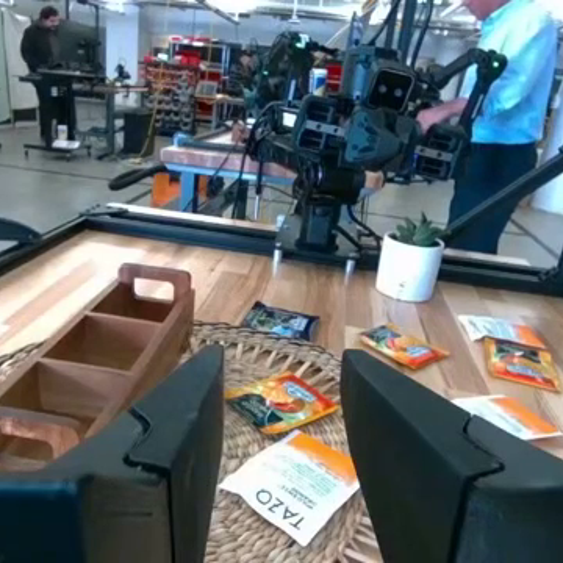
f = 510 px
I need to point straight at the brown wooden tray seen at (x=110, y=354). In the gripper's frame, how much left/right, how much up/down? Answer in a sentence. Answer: It's 123mm to the left and 137mm down in the gripper's frame.
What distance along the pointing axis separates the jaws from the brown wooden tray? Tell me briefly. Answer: Looks like 271mm.
